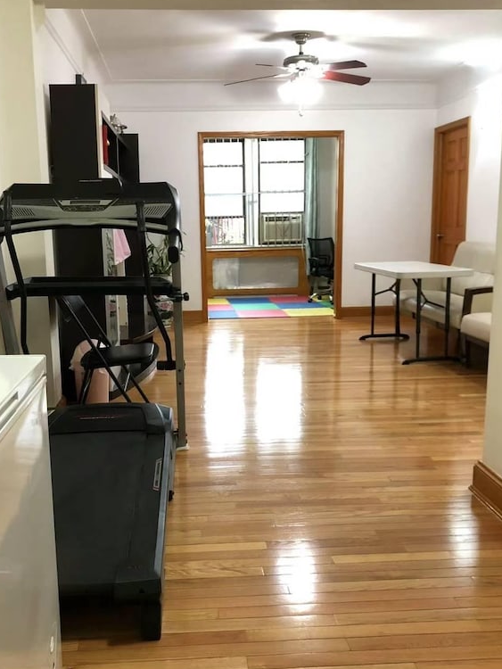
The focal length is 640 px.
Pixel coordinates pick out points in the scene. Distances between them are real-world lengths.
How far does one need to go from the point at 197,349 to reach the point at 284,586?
4.06 m

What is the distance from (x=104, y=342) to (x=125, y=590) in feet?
6.63

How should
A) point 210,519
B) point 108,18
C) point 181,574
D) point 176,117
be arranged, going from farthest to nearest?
point 176,117, point 108,18, point 210,519, point 181,574

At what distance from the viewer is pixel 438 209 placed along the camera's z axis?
25.2 feet

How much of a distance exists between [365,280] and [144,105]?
326cm

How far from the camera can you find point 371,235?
25.5 feet

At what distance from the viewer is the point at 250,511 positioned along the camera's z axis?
2.72m

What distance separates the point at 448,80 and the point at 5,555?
7325 mm

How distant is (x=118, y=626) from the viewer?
1.94 metres

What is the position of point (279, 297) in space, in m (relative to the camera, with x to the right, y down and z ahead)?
(0.44, -0.57, 9.94)

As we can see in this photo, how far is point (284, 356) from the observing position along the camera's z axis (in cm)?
580

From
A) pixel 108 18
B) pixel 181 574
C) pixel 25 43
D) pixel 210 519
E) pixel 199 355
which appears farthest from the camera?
pixel 199 355

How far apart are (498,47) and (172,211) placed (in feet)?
14.3

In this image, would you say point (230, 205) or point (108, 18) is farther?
point (230, 205)

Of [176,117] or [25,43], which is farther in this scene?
[176,117]

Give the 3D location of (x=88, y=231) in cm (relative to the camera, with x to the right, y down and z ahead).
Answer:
(-104, -66, 410)

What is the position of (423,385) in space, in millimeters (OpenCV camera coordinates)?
(1281, 382, 4750)

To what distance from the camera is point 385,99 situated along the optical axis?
24.5 ft

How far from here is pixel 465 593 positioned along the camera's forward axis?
6.93 ft

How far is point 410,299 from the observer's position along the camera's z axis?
639 centimetres

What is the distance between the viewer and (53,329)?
3.53 metres

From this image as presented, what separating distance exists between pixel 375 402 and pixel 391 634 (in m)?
2.50

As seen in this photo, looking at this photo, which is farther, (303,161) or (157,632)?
(303,161)
